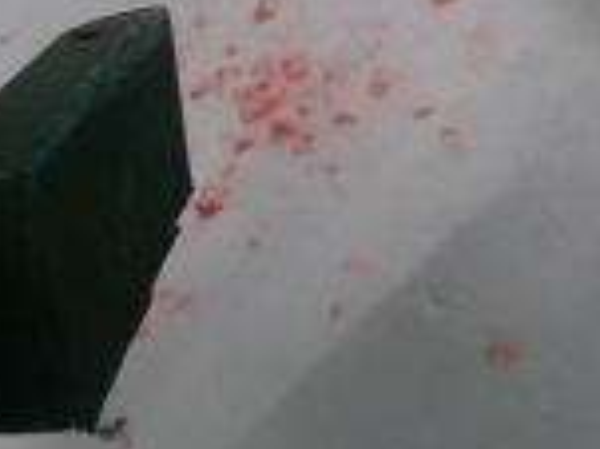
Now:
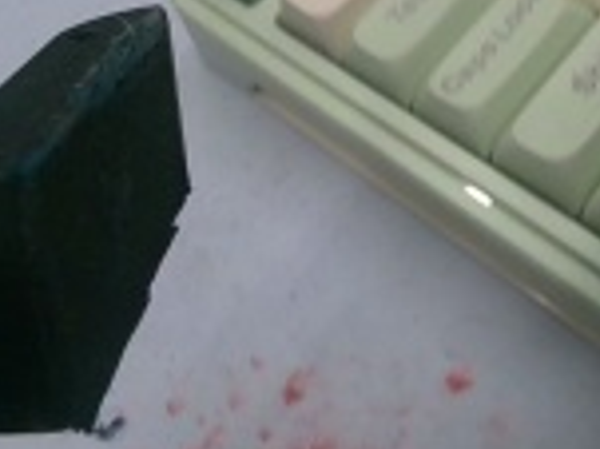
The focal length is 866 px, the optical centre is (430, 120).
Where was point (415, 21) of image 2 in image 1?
out of view
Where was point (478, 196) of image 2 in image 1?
out of view
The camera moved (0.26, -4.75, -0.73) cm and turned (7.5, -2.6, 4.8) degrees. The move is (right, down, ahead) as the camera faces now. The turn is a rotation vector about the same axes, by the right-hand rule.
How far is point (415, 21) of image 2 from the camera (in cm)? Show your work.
Same point in image 1: out of view, so can't triangulate
Depth: about 15.5 cm
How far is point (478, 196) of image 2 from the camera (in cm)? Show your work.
Same point in image 1: out of view, so can't triangulate
Depth: about 14.2 cm
